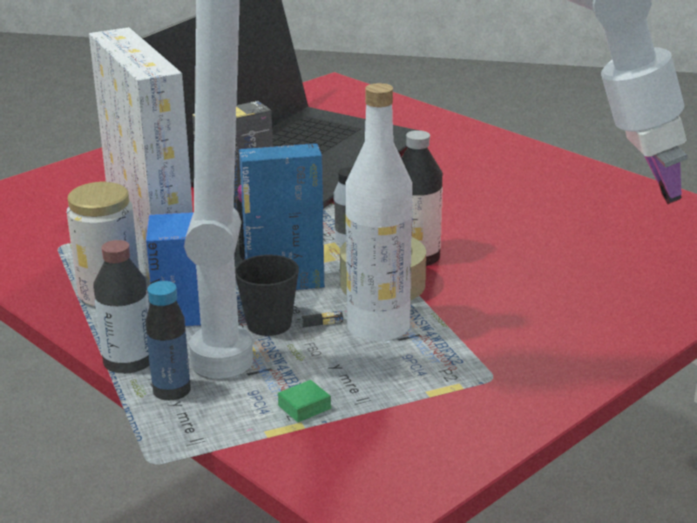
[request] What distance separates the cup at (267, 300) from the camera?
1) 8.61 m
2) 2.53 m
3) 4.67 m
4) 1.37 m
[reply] 4)
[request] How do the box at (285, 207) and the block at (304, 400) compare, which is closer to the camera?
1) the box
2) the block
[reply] 2)
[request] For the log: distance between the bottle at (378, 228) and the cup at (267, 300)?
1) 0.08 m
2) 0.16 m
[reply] 2)
